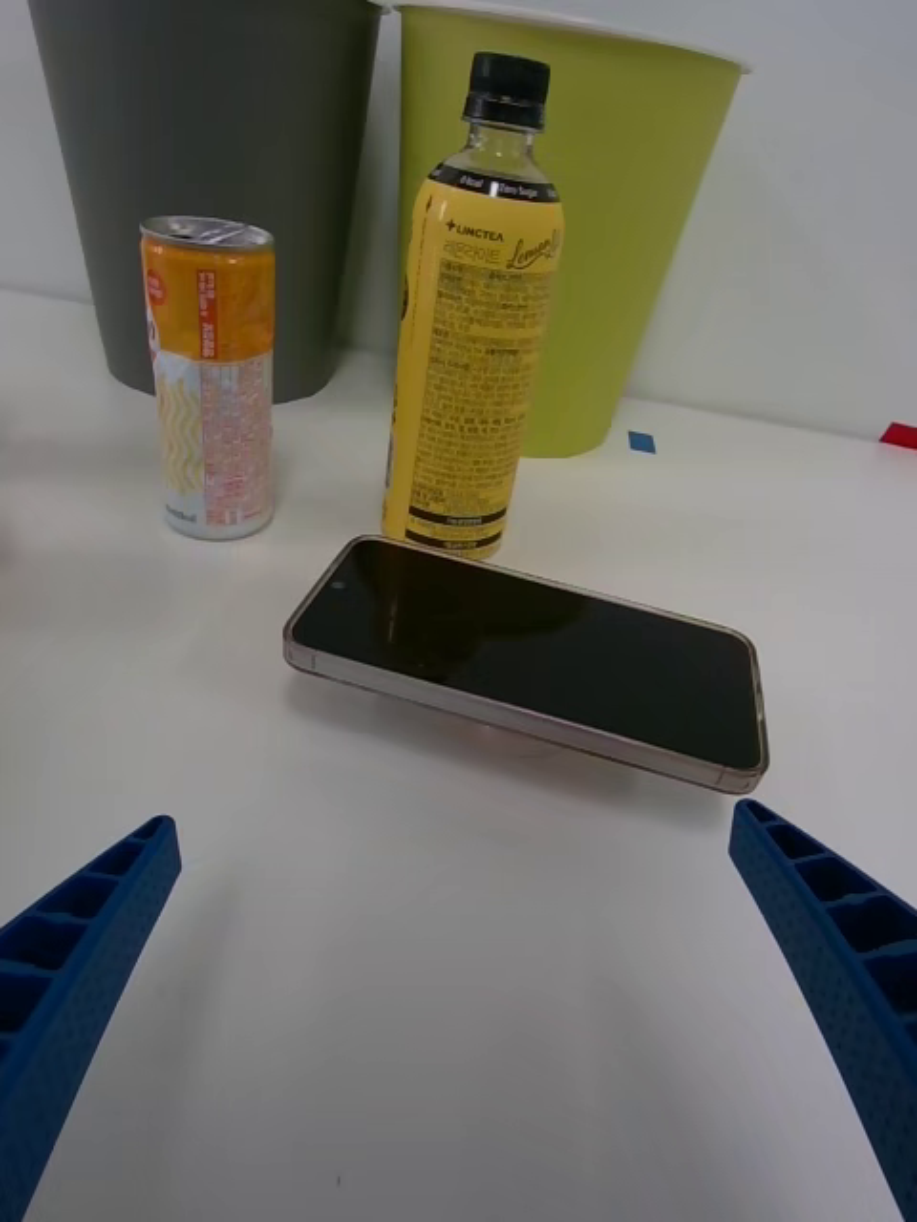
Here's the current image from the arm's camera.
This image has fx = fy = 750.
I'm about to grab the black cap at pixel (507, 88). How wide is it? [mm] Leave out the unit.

28

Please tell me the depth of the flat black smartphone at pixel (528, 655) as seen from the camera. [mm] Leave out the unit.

260

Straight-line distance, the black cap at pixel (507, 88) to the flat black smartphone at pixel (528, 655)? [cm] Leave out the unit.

20.7

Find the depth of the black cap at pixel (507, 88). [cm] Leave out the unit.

27.1

